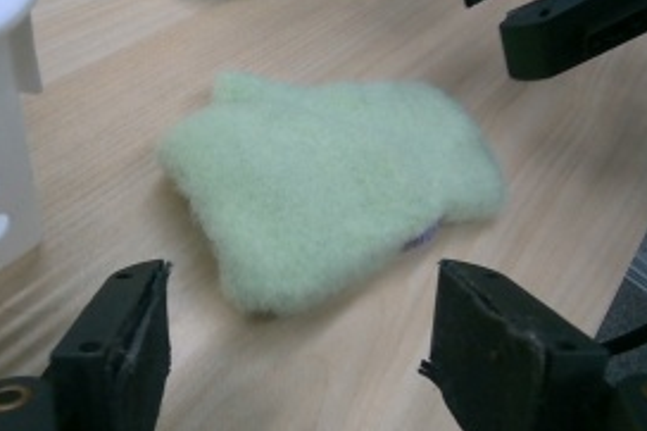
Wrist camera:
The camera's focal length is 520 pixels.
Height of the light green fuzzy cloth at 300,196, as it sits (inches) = 0.9
